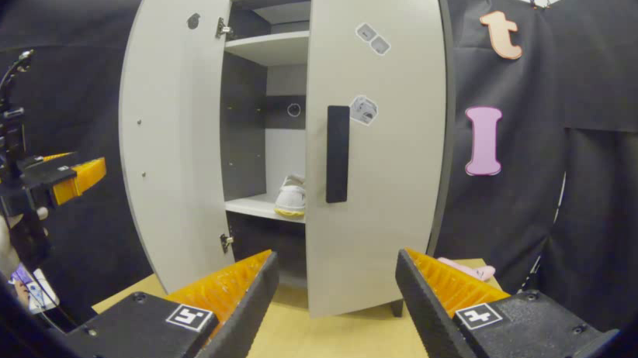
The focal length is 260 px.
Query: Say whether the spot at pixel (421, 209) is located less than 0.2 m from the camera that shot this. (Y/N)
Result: N.
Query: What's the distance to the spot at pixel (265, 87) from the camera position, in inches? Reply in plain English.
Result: Seen from the camera, the spot at pixel (265, 87) lies at a depth of 29.6 in.
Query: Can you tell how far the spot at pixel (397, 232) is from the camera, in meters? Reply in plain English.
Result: The spot at pixel (397, 232) lies at roughly 0.446 m from the camera.
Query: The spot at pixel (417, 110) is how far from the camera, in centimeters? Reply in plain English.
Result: The z-distance from the camera to the spot at pixel (417, 110) is 38.1 cm.
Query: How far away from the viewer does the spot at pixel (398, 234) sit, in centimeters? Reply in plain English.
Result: The distance between the lens and the spot at pixel (398, 234) is 44.7 cm.
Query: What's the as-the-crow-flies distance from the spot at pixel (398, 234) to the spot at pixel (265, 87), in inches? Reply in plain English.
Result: The estimated distance from the spot at pixel (265, 87) to the spot at pixel (398, 234) is 25.2 in.
